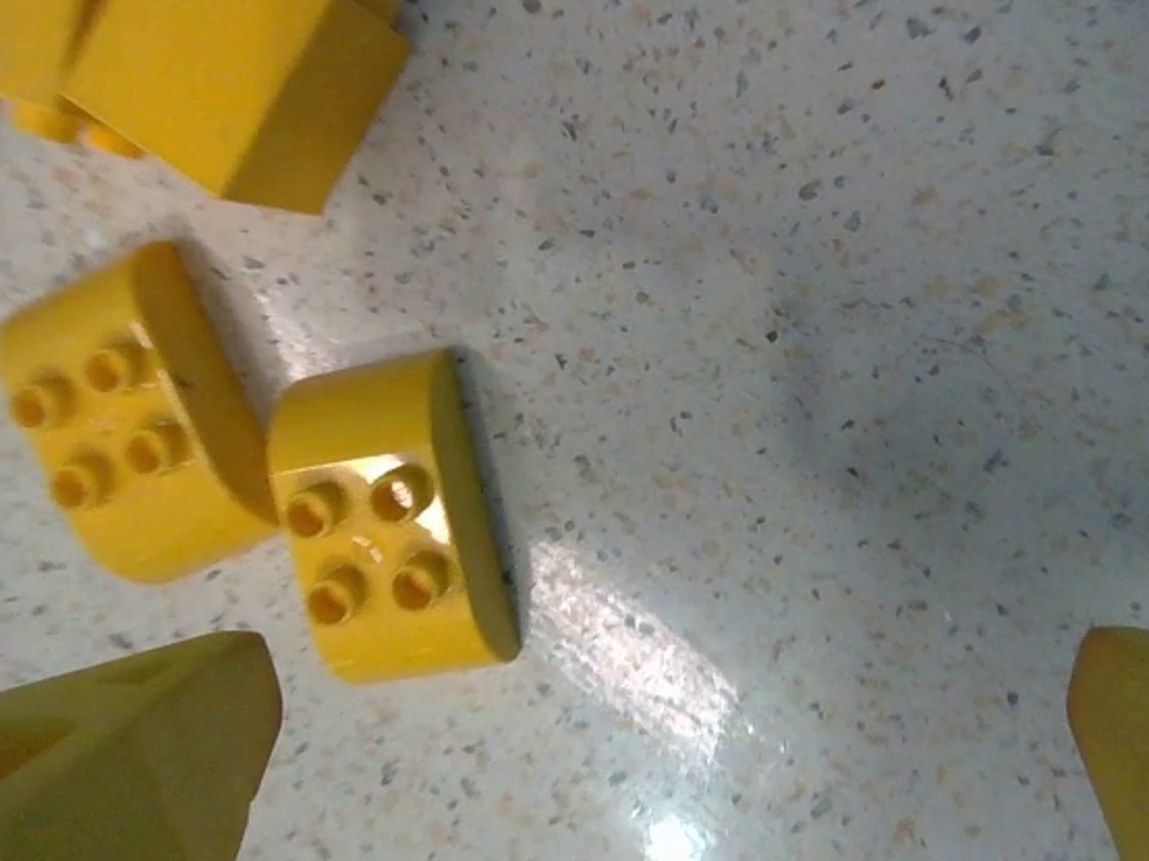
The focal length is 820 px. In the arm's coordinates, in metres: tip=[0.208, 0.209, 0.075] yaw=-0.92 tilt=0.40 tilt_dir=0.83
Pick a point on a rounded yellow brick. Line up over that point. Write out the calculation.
Rounded yellow brick: at (386, 511)
Going straight down, the gripper lands at: (695, 528)
Offset right in the image ≈ -0.053 m
Offset up in the image ≈ 0.008 m
Image right, in the arm's axes = (cos(yaw), sin(yaw)) = (cos(-0.92), sin(-0.92)) = (0.606, -0.796)
Image up, in the arm's axes = (-sin(yaw), cos(yaw)) = (0.796, 0.606)
Move = offset right × image right + offset up × image up = -0.053 × (0.606, -0.796) + 0.008 × (0.796, 0.606) = (-0.026, 0.047) m
New position = tip + move = (0.208, 0.209) + (-0.026, 0.047) = (0.182, 0.256) m
Distance to move = √((-0.026)² + 0.047²) = 0.054 m
Lined up before the move (within 0.02 m)? 0.054 ≥ 0.02, so no
